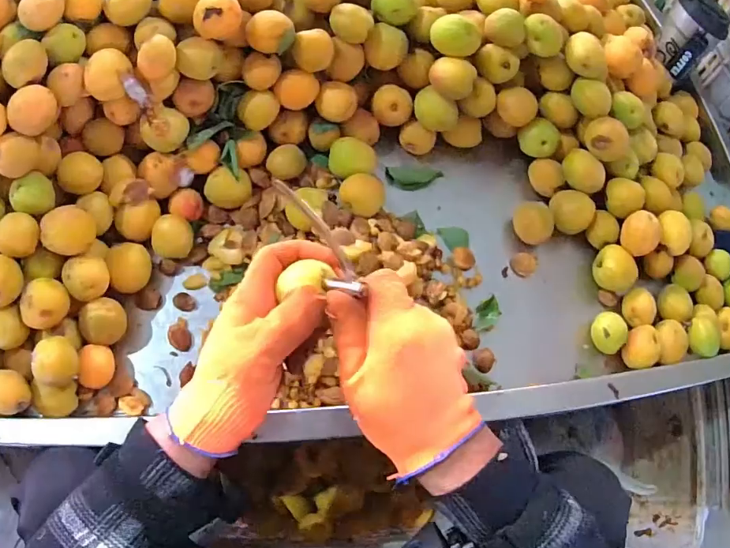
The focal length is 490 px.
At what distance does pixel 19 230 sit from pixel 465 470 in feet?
1.34

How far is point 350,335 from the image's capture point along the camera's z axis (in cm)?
29.2

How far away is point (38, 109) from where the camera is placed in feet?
1.07

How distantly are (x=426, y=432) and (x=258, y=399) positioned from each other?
0.11 m

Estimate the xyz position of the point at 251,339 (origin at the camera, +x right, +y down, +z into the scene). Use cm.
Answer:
(-6.5, 3.8, 27.4)

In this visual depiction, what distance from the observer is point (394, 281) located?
301 millimetres

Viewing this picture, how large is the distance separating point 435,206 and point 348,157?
0.11 metres

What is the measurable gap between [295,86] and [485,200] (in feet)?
0.81

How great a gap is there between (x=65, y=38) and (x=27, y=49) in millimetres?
43

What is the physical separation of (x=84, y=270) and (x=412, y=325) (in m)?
0.29

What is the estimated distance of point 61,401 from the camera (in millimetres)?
379

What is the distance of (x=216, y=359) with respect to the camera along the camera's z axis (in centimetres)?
27.3

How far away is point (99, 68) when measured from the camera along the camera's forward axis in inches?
14.26

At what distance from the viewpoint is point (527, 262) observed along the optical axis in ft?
1.63

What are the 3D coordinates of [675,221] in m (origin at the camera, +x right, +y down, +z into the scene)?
(0.365, -0.069, 0.477)

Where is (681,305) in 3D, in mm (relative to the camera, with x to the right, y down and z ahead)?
(385, 25, 491)

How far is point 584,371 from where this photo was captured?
0.48 metres

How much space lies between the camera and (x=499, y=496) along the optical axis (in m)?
0.28
